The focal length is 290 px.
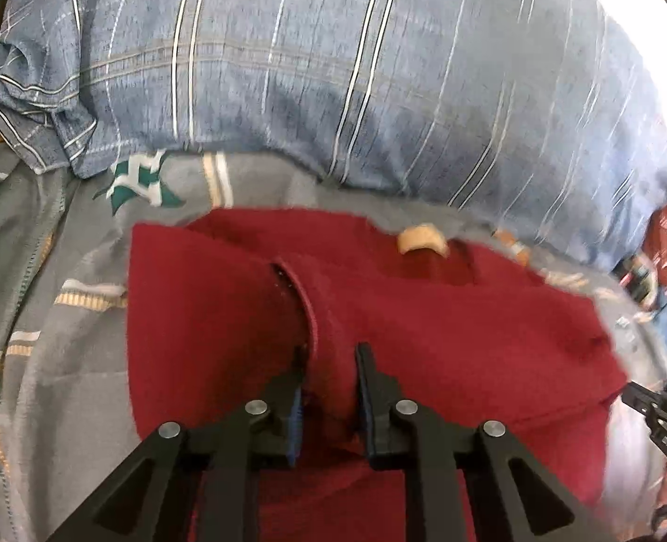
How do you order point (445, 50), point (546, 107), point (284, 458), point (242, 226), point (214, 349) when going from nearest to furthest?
point (284, 458) → point (214, 349) → point (242, 226) → point (445, 50) → point (546, 107)

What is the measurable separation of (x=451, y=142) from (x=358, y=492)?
0.285 meters

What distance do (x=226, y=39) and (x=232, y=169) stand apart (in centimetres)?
11.1

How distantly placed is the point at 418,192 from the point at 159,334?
0.888 ft

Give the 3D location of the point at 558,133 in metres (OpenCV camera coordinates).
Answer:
(0.274, -0.170, 0.244)

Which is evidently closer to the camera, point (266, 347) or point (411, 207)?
point (266, 347)

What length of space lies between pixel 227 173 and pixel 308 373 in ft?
0.577

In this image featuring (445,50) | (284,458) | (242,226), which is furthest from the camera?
(445,50)

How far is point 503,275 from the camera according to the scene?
233mm

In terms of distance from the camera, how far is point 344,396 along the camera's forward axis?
97 millimetres

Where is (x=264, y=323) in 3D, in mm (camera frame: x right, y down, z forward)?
(-30, 23, 122)

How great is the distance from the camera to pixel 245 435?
2.53 inches

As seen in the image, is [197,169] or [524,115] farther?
[524,115]

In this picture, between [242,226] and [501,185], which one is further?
[501,185]

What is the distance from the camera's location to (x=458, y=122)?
231 millimetres

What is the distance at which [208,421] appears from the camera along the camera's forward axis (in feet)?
0.322

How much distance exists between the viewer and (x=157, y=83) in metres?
0.165

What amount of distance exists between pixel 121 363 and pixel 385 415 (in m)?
0.136

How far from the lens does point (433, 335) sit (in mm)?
139

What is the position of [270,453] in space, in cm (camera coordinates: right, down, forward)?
(-1.6, 4.8, 6.3)

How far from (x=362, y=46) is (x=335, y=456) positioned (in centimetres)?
27.3

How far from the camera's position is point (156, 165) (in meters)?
0.197

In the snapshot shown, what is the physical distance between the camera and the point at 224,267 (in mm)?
132
